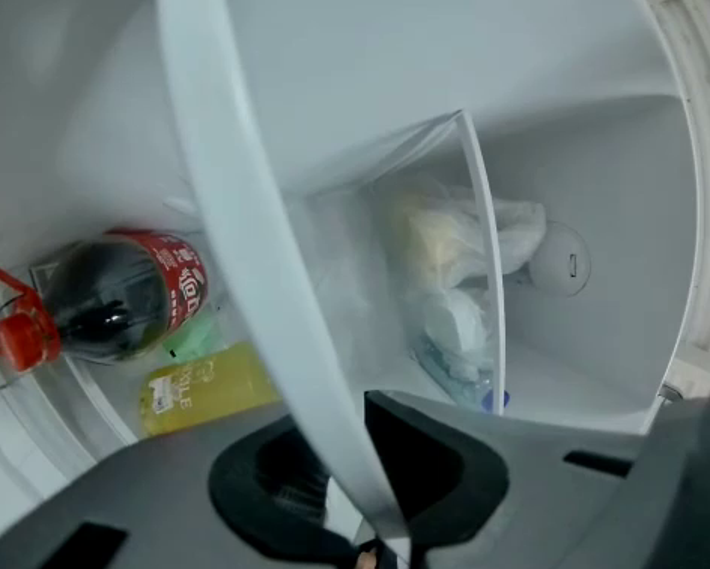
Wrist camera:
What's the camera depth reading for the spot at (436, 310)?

Around 32.5cm.

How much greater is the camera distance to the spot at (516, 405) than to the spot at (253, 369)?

My estimate is 9.3cm.

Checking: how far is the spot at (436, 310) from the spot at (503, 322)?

Estimated: 12.9cm.

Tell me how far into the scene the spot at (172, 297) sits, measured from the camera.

Somewhere near 16.2cm.

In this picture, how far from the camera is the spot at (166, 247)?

Roughly 17.5cm.

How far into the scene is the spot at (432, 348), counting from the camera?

It's roughly 41.2cm from the lens.

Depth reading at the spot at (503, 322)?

I'd say 19.8cm.

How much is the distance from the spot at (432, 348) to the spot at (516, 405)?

That's roughly 17.9cm.

